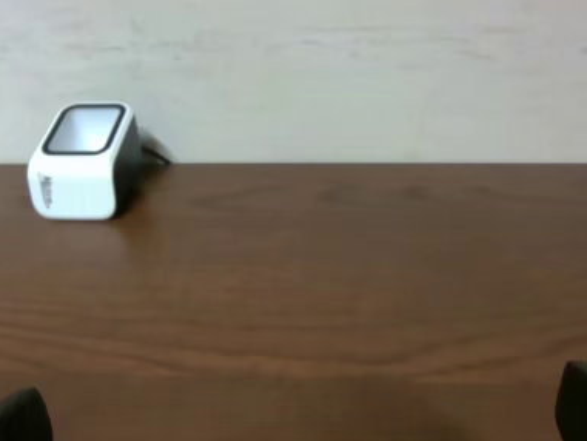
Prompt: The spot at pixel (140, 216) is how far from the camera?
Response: ~49.6 centimetres

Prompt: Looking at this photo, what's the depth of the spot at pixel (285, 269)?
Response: ~41.1 centimetres

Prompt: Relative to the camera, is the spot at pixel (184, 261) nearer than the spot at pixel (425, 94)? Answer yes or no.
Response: yes

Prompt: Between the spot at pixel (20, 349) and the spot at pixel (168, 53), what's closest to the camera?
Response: the spot at pixel (20, 349)

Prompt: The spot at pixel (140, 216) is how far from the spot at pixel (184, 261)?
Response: ~10.1 centimetres

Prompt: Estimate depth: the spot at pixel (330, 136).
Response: ~58.0 centimetres

